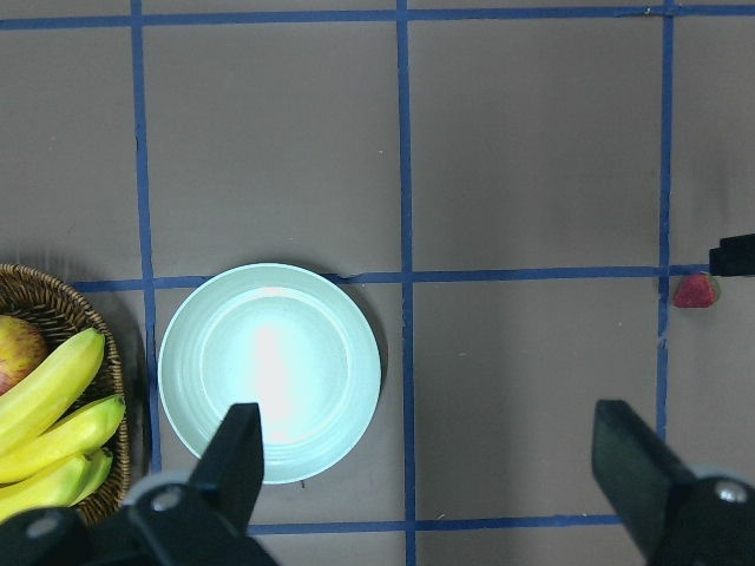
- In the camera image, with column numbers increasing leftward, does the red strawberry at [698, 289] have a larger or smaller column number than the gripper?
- Smaller
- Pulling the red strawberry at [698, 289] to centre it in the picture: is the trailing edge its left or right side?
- Right
